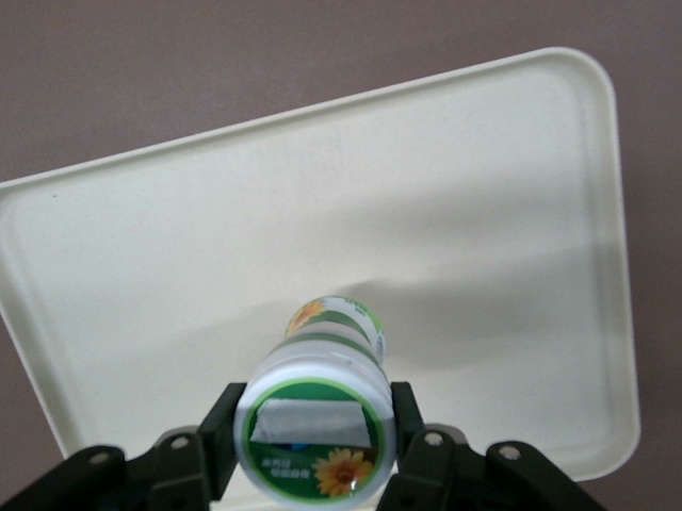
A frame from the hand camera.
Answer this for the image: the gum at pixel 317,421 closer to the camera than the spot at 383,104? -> Yes
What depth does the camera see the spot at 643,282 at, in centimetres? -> Approx. 25.0 centimetres
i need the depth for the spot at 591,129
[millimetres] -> Approx. 228 millimetres
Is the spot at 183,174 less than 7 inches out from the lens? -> No
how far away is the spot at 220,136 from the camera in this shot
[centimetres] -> Approx. 24.0 centimetres
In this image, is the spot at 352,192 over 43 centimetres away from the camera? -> No
